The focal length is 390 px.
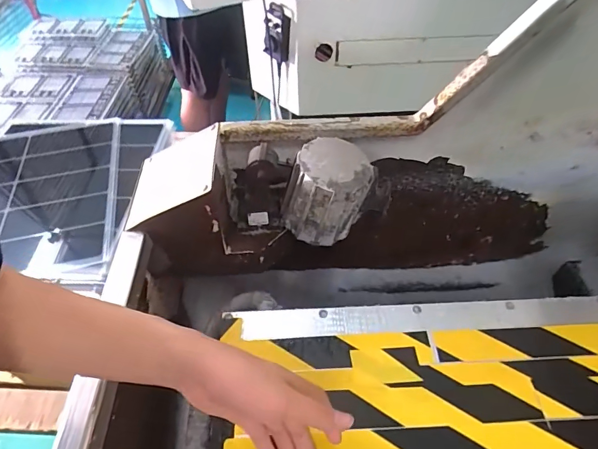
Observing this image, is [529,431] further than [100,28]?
No

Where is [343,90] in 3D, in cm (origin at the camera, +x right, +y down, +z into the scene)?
(13.3, -39.8, 116.6)

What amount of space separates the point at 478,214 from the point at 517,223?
0.087 m

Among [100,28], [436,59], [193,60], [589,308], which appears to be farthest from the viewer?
[100,28]

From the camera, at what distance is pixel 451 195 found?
0.641 meters

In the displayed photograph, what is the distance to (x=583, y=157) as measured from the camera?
23.32 inches

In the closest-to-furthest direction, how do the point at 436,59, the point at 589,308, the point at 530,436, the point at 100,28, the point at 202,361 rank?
1. the point at 202,361
2. the point at 530,436
3. the point at 589,308
4. the point at 436,59
5. the point at 100,28

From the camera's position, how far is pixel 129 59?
1955mm

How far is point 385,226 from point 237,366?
0.446 meters

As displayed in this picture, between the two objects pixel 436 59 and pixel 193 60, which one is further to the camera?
pixel 193 60

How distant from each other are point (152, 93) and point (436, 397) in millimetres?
2425

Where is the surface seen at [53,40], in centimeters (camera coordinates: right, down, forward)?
(-126.2, -94.5, 201.8)

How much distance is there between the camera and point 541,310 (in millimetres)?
482

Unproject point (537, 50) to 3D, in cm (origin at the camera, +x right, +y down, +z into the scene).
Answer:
(27.4, -20.0, 45.1)

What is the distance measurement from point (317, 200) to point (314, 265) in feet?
1.077

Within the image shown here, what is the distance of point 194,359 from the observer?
12.32 inches

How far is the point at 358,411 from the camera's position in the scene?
41.2 cm

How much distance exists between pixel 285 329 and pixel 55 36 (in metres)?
2.245

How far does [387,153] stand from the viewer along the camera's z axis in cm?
57.8

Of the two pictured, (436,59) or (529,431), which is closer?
(529,431)

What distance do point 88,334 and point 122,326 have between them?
26 millimetres

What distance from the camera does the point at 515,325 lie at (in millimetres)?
470

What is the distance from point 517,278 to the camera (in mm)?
761
